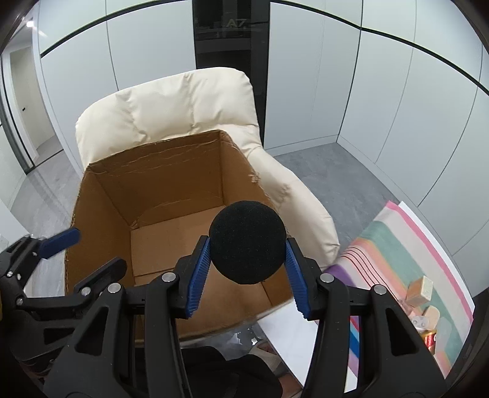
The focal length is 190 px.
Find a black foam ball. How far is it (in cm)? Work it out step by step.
Pixel: (247, 234)
Opposite edges: (247, 200), (247, 284)
Size in pixels = 284 - 200 = 84 px
Real size ≈ 5.4 cm
Depth = focal length * real size / size in pixels = 190 * 5.4 / 84 = 12.2 cm
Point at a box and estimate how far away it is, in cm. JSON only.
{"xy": [146, 202], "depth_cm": 39.1}
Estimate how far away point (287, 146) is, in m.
1.312
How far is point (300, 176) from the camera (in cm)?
118.8
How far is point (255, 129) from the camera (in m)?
0.497
